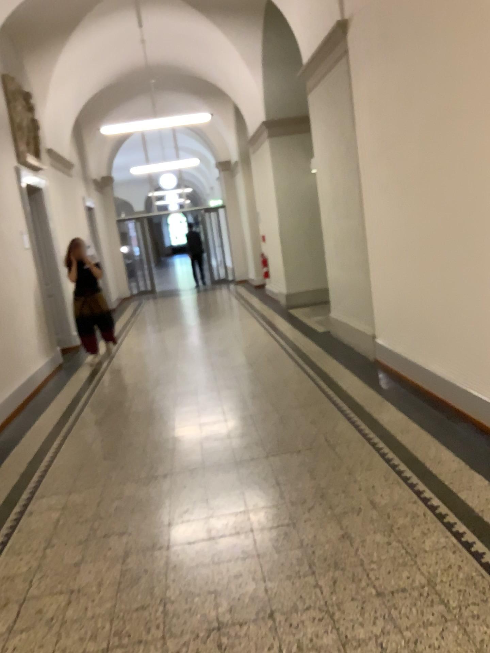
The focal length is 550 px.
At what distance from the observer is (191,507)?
289 centimetres

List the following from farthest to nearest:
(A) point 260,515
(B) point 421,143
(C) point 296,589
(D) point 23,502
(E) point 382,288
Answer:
(E) point 382,288 → (B) point 421,143 → (D) point 23,502 → (A) point 260,515 → (C) point 296,589

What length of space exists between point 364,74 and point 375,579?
12.6ft

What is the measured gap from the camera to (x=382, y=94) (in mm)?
4129

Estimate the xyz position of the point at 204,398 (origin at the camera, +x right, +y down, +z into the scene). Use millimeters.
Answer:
(-363, 637, 4777)

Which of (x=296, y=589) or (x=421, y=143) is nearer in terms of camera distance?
(x=296, y=589)

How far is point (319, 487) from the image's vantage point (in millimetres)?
2939

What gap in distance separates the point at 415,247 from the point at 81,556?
293 cm

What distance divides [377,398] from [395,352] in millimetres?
666

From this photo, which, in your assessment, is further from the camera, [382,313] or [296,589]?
[382,313]

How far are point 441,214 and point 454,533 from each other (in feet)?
6.49

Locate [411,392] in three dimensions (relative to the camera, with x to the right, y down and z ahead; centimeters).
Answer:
(127, 53, 423)

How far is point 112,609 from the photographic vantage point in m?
2.17

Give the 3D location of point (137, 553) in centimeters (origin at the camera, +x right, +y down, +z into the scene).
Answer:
(-50, 106, 254)

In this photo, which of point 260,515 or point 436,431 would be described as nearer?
point 260,515

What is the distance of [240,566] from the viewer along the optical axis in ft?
7.66

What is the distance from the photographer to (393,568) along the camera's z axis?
2188 millimetres

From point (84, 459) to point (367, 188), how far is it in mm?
3178

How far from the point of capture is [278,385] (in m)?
4.86

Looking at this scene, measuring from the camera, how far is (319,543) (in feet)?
7.95

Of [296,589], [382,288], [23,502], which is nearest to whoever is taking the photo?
[296,589]

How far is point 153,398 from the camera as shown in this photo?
4977 mm

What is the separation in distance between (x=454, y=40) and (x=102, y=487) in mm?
3267
